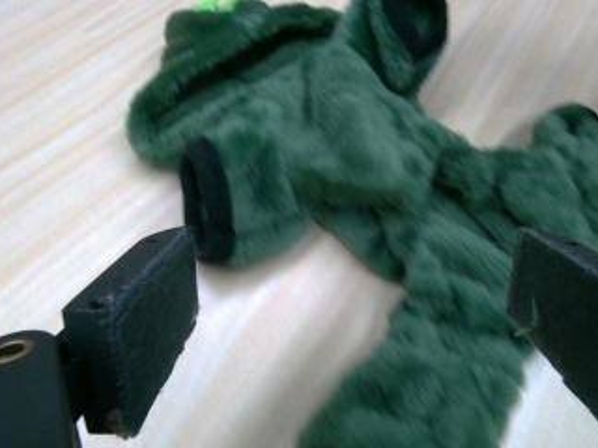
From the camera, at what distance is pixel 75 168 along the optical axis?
0.208 metres

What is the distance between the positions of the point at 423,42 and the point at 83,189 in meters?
0.181

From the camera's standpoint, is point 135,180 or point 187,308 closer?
point 187,308

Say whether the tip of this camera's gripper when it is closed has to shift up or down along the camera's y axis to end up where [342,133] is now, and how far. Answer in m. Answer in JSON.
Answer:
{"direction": "up", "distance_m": 0.046}

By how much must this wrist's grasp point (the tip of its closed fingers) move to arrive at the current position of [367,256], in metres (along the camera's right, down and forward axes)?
(0.017, 0.007, 0.072)

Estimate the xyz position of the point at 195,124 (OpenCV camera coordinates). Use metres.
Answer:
(-0.051, -0.049, 0.201)

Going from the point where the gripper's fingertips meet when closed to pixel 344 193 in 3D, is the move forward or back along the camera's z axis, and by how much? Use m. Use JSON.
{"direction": "forward", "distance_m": 0.061}

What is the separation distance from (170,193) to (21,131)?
0.294 feet

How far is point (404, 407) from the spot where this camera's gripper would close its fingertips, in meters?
0.067

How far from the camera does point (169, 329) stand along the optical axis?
3.07 inches

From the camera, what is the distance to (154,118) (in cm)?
20.6

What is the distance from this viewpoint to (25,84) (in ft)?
0.770

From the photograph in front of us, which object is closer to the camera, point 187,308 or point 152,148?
point 187,308

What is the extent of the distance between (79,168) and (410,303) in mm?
172

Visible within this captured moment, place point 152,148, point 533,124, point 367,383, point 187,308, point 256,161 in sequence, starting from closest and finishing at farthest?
1. point 187,308
2. point 367,383
3. point 256,161
4. point 152,148
5. point 533,124

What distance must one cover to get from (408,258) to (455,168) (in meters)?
0.048

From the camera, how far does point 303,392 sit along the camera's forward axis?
6.31 inches

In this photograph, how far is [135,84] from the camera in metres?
0.239

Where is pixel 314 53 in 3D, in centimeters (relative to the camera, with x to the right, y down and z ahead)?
(0.8, -8.3, 19.6)

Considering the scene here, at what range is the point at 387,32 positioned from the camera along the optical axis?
0.625ft

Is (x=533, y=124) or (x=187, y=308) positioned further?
(x=533, y=124)

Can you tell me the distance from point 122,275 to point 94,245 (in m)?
0.133

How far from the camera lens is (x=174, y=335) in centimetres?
8.1

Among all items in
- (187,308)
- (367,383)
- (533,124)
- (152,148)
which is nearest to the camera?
(187,308)

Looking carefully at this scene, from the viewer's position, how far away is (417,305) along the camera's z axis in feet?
0.529

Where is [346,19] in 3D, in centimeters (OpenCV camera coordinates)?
(2.3, -9.9, 19.4)

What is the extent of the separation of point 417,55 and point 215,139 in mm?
108
